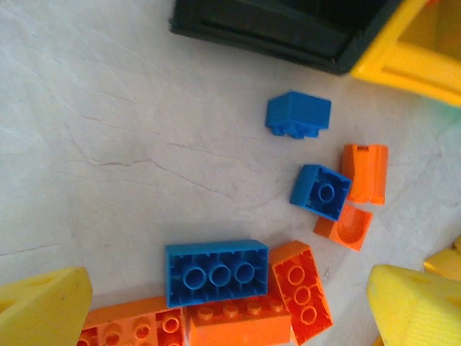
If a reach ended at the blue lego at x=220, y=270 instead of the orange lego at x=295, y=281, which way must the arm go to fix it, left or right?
Right
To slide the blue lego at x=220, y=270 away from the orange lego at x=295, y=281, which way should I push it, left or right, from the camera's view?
Left
